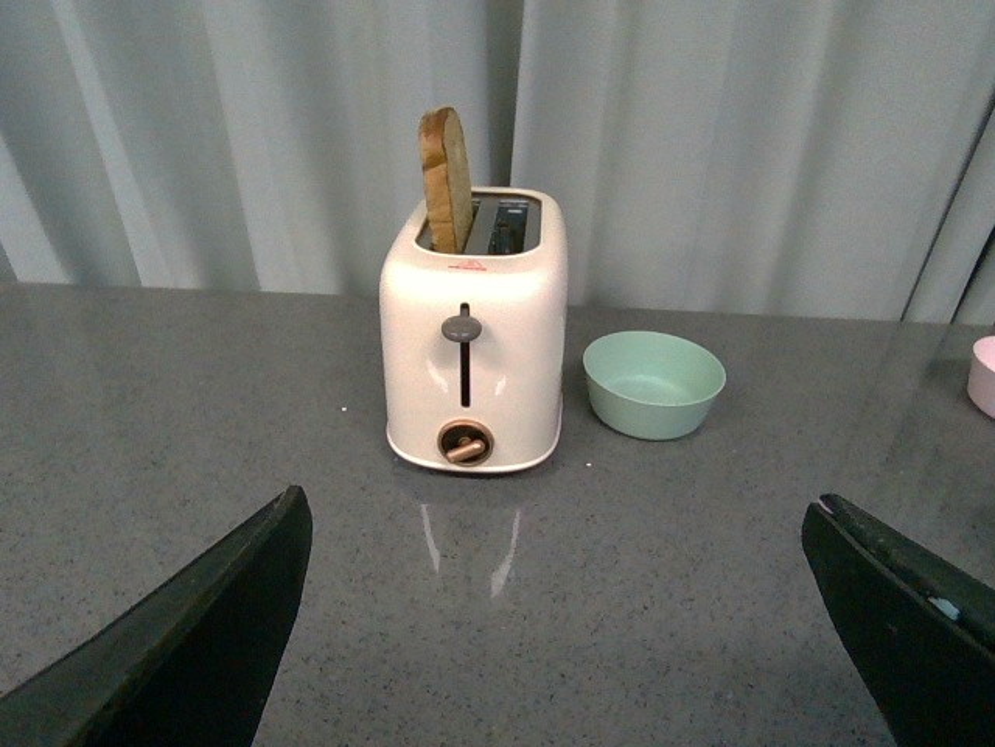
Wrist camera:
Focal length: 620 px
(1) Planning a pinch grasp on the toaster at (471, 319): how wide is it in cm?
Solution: 12.1 cm.
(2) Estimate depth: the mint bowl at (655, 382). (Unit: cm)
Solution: 58.2 cm.
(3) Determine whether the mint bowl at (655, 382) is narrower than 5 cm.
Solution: No.
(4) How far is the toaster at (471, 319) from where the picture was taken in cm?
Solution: 37.7 cm.
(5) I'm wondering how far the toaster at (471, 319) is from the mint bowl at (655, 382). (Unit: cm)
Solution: 26.5 cm.
